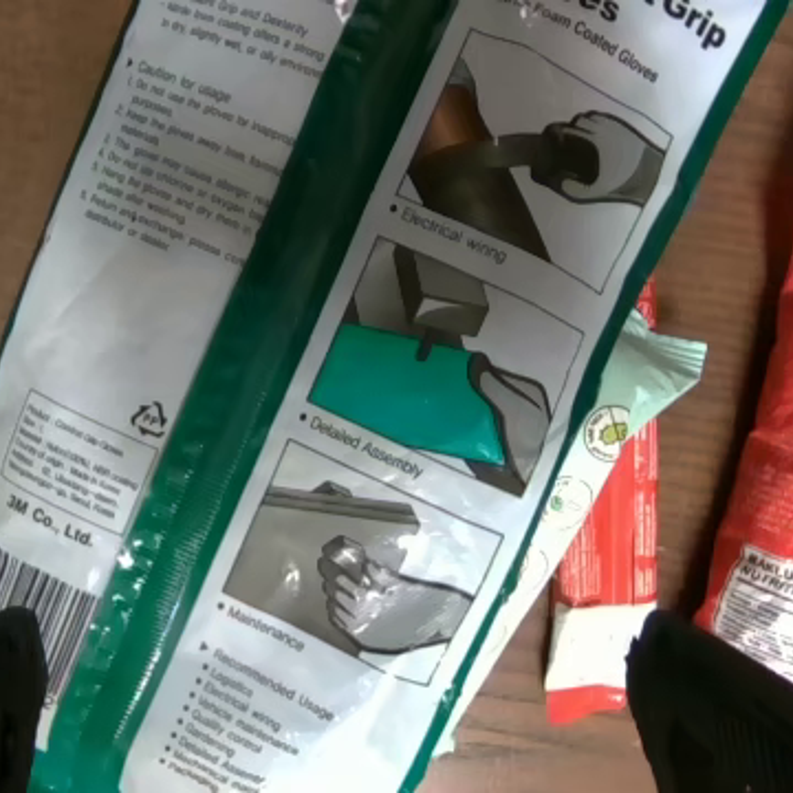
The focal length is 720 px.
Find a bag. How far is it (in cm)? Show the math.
Location: (261, 454)
Endpoints: (50, 224), (556, 463)
Span in the image = sqrt((556 - 50)^2 + (463 - 224)^2) = 560 px
Physical span ≈ 12.5 cm
Distance from the camera = focal length * physical span / span in the image = 720 * 12.5 / 560 = 16.1 cm
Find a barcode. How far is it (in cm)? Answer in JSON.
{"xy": [1, 582], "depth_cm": 16.3}
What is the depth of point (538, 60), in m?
0.146
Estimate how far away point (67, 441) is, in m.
0.158
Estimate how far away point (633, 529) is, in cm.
18.4
